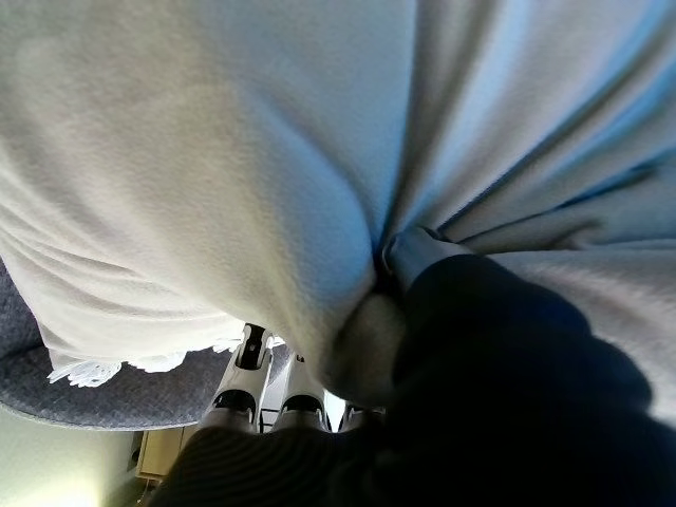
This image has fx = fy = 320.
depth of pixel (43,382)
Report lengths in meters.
0.342m
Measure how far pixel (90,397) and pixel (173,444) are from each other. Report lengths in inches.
39.7in
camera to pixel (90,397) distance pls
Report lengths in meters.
0.359m
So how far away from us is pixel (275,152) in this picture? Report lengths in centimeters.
8.7cm
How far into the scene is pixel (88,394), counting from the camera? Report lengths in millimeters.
358mm
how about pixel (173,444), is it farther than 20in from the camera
yes
